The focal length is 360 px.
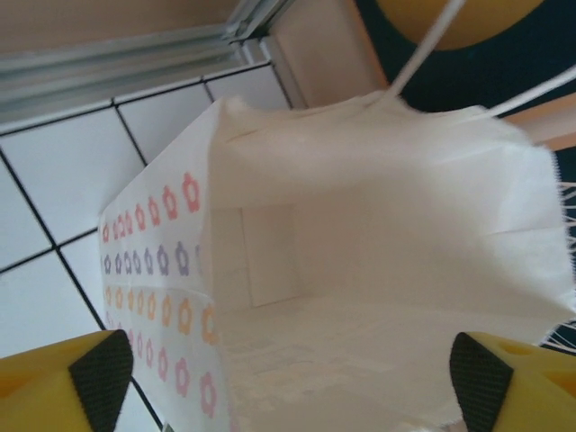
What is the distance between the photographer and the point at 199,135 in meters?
0.10

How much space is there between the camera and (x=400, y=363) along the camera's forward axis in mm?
177

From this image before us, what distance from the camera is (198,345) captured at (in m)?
0.11

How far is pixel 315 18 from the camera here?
0.41 metres

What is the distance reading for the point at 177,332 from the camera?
5.20 inches

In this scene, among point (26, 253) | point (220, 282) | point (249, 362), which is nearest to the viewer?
point (249, 362)

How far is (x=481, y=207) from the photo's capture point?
0.717 feet

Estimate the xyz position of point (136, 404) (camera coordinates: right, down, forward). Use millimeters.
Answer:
(-133, 165, 312)

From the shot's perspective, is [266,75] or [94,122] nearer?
[94,122]

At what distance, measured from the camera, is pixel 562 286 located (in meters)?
0.20

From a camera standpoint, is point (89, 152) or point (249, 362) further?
point (89, 152)

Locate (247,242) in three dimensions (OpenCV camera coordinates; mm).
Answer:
(-42, 27, 391)

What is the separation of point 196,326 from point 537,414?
0.295 ft

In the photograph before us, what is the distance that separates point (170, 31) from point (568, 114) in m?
0.39

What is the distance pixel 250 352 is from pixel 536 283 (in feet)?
0.58

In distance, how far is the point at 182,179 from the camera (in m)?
0.12

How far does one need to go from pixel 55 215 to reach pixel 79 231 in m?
0.02
